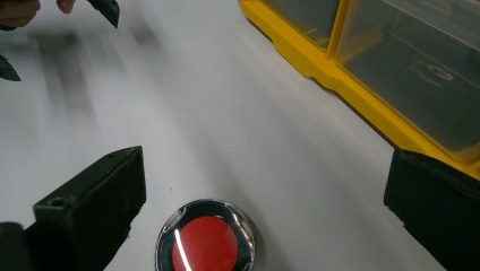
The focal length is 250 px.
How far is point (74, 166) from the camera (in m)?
0.195
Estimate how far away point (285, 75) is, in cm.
23.1
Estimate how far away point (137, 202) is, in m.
0.081
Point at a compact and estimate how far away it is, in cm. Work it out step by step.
Pixel: (205, 242)
Edge pixels: (160, 235), (253, 235)
Size in the image = 253 − 160 = 93 px
Actual size ≈ 5.8 cm
Depth = focal length × actual size / size in the image = 250 × 5.8 / 93 = 15.6 cm
